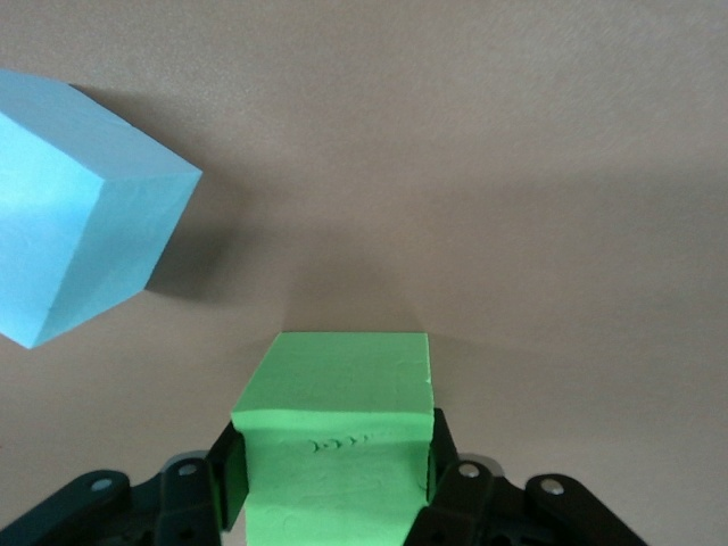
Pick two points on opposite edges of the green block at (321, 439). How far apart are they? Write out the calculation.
True size ≈ 5.5 cm
Edges: (246, 439), (430, 439)
Size in the image = 430 - 246 = 184 px
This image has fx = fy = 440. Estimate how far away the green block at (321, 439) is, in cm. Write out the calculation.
Depth = focal length × true size / size in the image = 440 × 5.5 / 184 = 13.2 cm
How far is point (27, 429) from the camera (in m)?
0.210
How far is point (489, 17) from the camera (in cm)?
14.7
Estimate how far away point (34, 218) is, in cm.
11.4
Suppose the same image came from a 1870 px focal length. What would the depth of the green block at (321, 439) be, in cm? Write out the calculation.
Depth = focal length × true size / size in the image = 1870 × 5.5 / 184 = 55.9 cm
